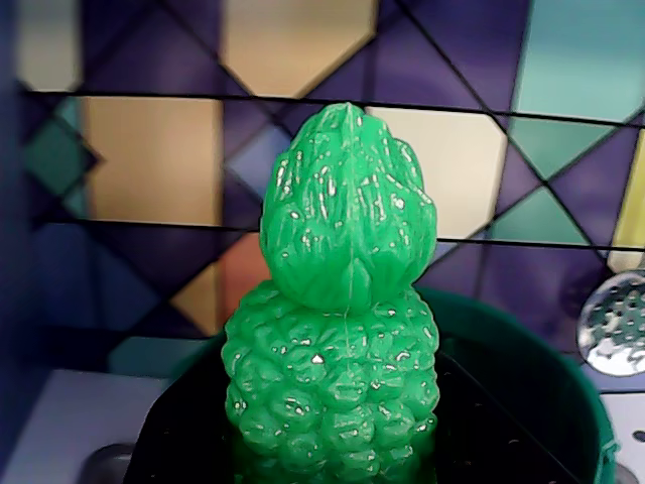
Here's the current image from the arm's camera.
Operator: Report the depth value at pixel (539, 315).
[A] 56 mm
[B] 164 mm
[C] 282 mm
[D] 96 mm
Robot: [C] 282 mm
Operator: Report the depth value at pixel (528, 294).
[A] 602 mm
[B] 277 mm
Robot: [B] 277 mm
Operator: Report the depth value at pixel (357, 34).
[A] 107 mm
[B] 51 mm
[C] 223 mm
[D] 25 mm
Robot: [C] 223 mm
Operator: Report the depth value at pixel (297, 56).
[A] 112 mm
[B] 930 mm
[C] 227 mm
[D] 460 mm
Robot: [C] 227 mm
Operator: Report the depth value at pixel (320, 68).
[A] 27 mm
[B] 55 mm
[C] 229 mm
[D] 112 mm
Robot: [C] 229 mm
